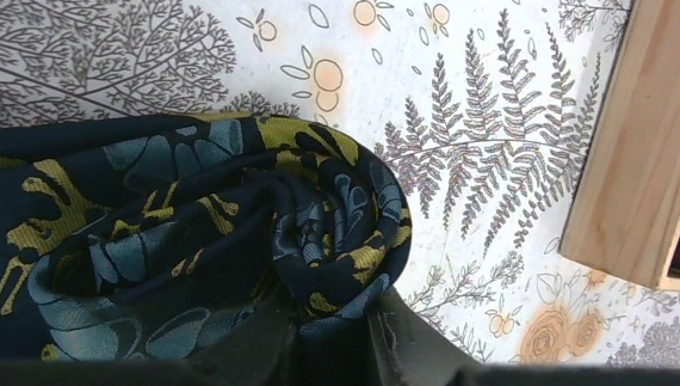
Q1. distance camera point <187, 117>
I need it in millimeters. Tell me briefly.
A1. Maybe 141 millimetres.

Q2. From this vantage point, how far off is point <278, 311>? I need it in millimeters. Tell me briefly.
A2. It's about 103 millimetres away.

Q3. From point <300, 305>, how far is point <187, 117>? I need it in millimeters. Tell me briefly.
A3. 64 millimetres

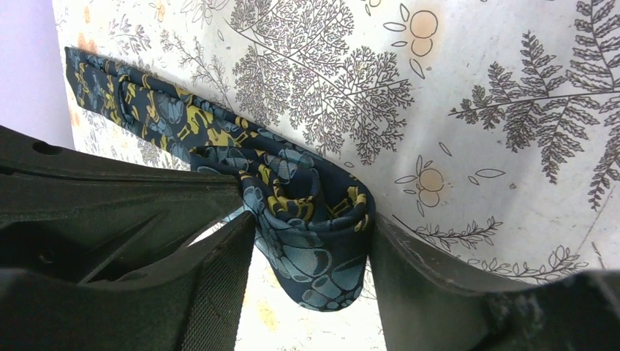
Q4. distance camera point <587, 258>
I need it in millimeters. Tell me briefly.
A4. Maybe 100 millimetres.

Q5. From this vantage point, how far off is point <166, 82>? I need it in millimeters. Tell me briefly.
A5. It's about 250 millimetres away.

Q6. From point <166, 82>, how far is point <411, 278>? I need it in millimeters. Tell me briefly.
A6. 243 millimetres

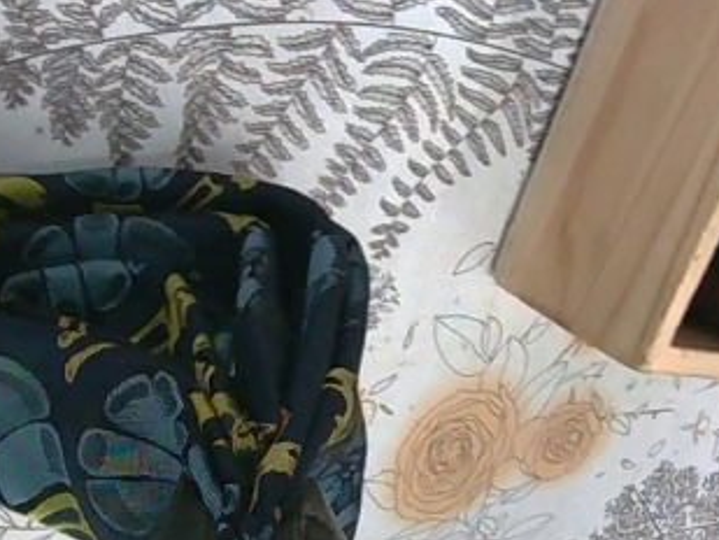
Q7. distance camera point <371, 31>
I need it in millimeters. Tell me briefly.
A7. Maybe 206 millimetres.

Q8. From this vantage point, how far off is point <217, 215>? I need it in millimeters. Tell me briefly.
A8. It's about 169 millimetres away.

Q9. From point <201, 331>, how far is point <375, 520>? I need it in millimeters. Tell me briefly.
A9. 132 millimetres

